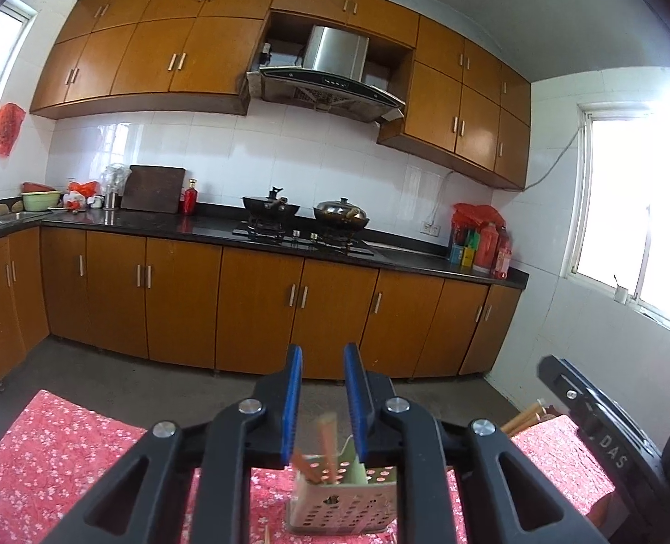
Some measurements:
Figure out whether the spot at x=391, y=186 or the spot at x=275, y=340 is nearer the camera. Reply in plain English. Between the spot at x=391, y=186 and the spot at x=275, y=340, the nearer to the camera turns out to be the spot at x=275, y=340.
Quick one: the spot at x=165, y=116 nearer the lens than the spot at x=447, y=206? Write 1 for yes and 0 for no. 1
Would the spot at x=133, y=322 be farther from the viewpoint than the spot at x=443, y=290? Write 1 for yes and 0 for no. 0
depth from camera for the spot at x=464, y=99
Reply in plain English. Seen from the camera, the spot at x=464, y=99 lies at a depth of 1.49 metres.
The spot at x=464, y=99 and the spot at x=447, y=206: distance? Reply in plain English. As the crow flies, the spot at x=464, y=99 to the spot at x=447, y=206 is 0.85 metres.
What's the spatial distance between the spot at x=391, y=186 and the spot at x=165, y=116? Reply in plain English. The direct distance between the spot at x=391, y=186 and the spot at x=165, y=116 works out to 1.65 metres.
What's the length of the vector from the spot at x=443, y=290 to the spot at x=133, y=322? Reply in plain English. The distance from the spot at x=443, y=290 to the spot at x=133, y=322 is 1.72 metres.
